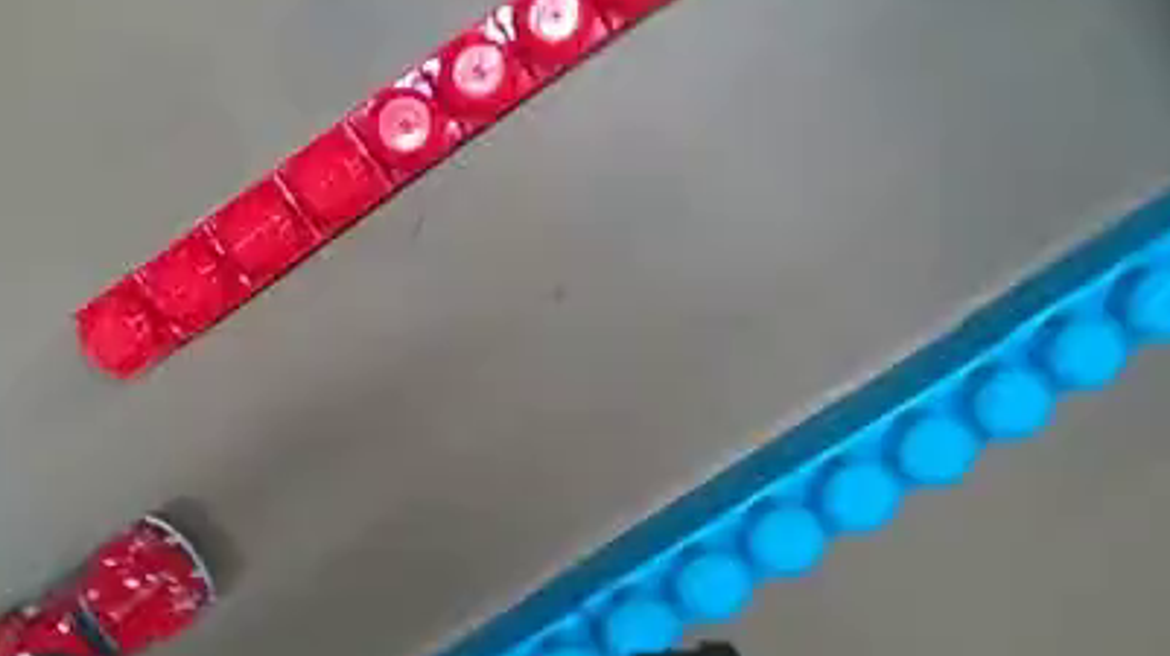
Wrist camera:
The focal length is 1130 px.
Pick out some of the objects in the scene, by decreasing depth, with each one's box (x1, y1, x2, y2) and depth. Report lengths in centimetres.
red cylindrical object: [76, 519, 213, 656], 43.6 cm
red cylindrical object: [76, 277, 178, 379], 39.7 cm
red cylindrical object: [356, 87, 449, 172], 39.4 cm
red cylindrical object: [207, 178, 318, 286], 39.2 cm
red cylindrical object: [435, 35, 525, 120], 39.2 cm

